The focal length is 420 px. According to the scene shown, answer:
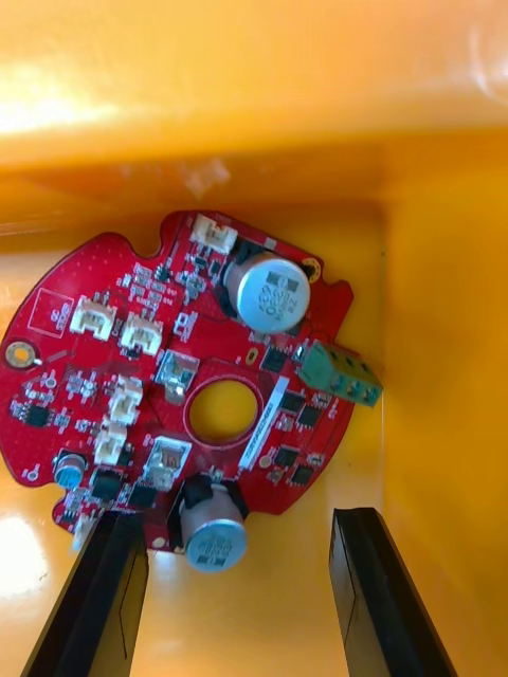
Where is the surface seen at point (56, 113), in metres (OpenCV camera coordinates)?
(-0.017, -0.020, 0.038)

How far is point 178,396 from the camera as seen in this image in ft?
0.338

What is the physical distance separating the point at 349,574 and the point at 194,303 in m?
0.068

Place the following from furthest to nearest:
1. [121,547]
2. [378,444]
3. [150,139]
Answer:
1. [378,444]
2. [121,547]
3. [150,139]

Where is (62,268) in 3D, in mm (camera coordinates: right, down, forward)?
(-39, -13, 88)

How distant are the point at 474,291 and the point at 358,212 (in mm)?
37

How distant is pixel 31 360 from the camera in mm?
92

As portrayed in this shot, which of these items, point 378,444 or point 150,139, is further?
point 378,444

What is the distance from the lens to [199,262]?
94 millimetres

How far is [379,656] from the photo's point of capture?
6.8 cm

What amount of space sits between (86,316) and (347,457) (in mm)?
84

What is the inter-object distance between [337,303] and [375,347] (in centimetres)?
1.8

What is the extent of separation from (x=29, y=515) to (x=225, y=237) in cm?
9.0

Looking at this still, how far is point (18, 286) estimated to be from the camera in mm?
90

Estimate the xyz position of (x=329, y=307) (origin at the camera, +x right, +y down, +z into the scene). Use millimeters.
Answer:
(22, -5, 107)

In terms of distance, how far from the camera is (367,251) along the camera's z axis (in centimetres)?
10.7

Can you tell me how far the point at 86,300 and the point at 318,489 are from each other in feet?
0.282

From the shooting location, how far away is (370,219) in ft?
0.345

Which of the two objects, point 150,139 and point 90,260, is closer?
point 150,139

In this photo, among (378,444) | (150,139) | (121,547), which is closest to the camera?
(150,139)

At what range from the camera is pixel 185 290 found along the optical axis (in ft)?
0.315

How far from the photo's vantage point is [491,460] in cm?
8.1

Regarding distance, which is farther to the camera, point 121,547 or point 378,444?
point 378,444
